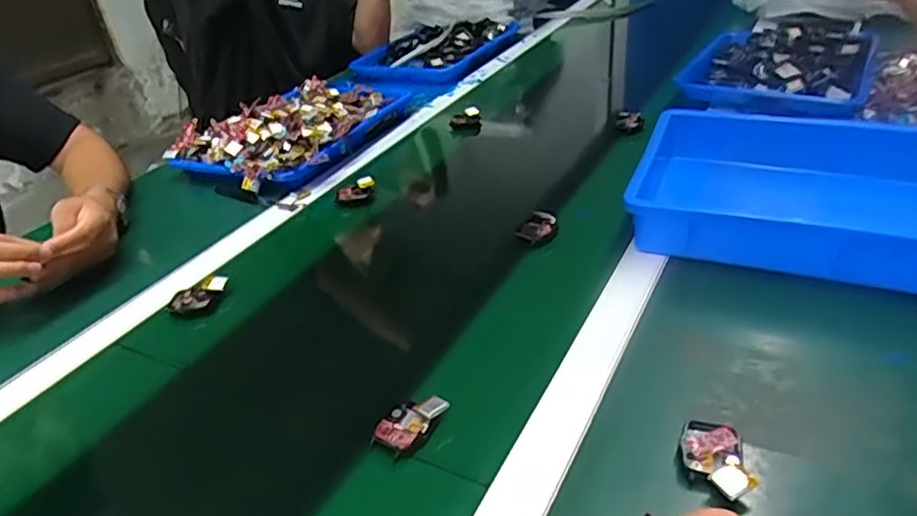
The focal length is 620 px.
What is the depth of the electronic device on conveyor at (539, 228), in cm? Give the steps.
Edges: (553, 214), (526, 242)
True size ≈ 4.3 cm
Apparent size = √((553 - 526)² + (242 - 214)²) = 39 px
Depth = focal length · true size / apparent size = 620 · 4.3 / 39 = 68.4 cm
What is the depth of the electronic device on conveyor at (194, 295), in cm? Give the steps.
Edges: (169, 312), (229, 279)
True size ≈ 6.9 cm
Apparent size = √((229 - 169)² + (312 - 279)²) = 68 px
Depth = focal length · true size / apparent size = 620 · 6.9 / 68 = 62.9 cm
